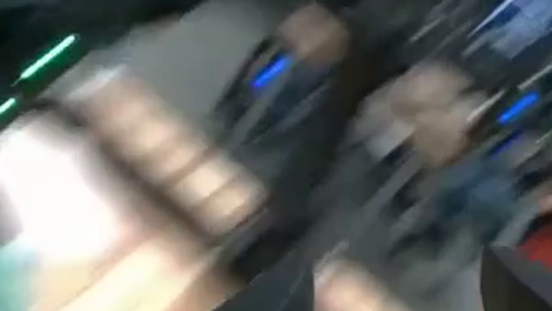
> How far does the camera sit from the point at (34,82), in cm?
35.2 centimeters.
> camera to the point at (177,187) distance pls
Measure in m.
0.856 meters.
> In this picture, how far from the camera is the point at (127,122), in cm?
92.7 centimeters.
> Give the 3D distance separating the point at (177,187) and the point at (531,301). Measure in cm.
80.3 centimeters.
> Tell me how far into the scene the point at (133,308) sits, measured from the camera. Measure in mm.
634 millimeters.
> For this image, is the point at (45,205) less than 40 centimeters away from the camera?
No.
